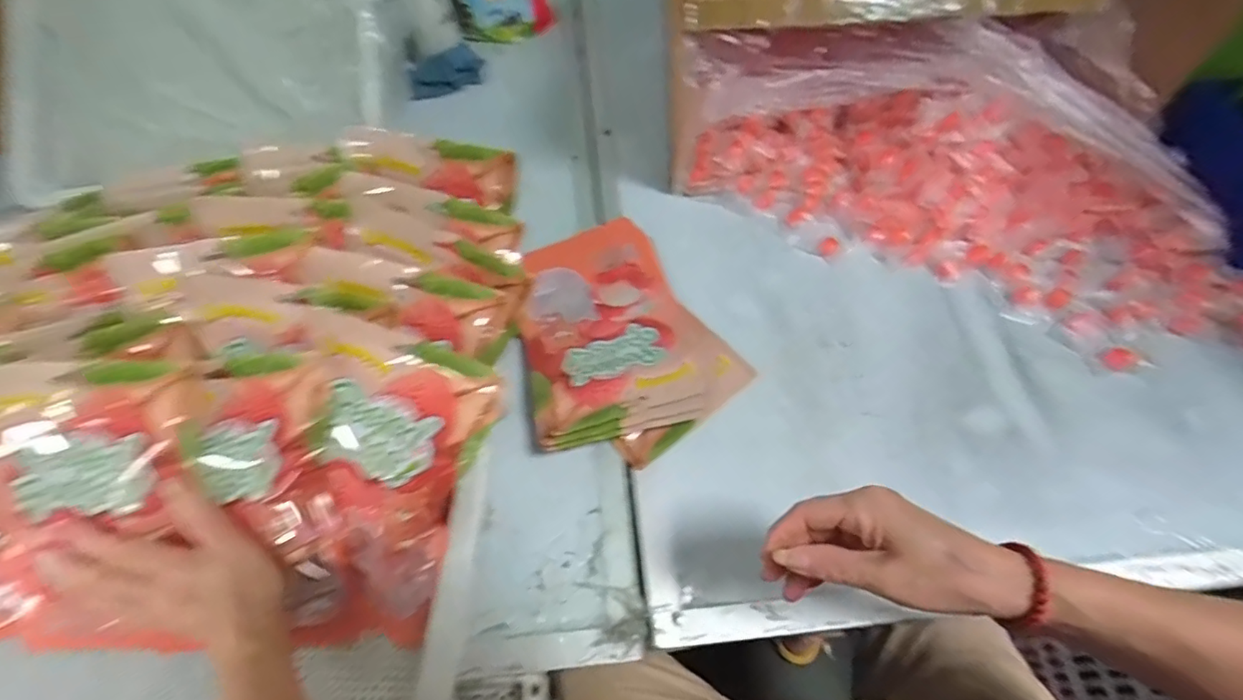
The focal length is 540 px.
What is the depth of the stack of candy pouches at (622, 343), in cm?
55.3
